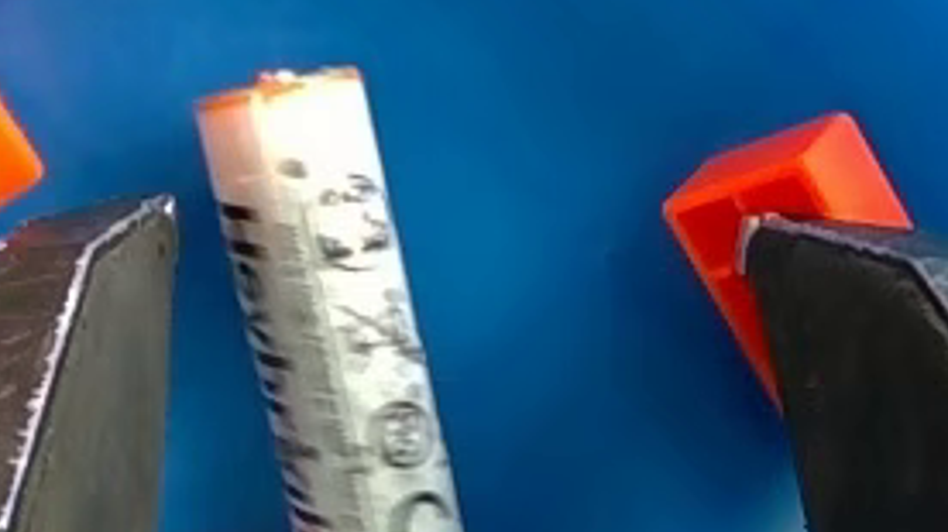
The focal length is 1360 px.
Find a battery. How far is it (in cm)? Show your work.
Pixel: (290, 142)
Edges: (262, 381), (419, 345)
Span in pixels = sqrt((419 - 262)**2 + (381 - 345)**2) = 161 px
Physical span ~ 1.5 cm
Distance from the camera = focal length * physical span / span in pixels = 1360 * 1.5 / 161 = 12.7 cm
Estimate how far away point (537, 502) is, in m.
0.133
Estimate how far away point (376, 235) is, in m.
0.121
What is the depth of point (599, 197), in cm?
13.2
